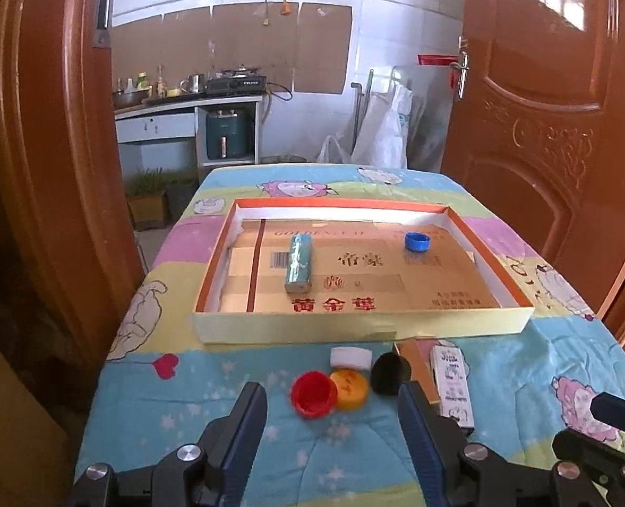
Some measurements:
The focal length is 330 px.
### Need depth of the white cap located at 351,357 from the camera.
I'd say 8.4 inches.

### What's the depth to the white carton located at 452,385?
Approximately 8.1 inches.

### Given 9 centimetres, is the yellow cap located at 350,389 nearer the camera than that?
nope

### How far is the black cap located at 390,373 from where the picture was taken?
Depth: 8.4 inches.

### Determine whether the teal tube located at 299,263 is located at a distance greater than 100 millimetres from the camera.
yep

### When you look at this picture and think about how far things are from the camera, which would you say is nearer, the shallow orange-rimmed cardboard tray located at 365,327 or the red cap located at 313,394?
the red cap

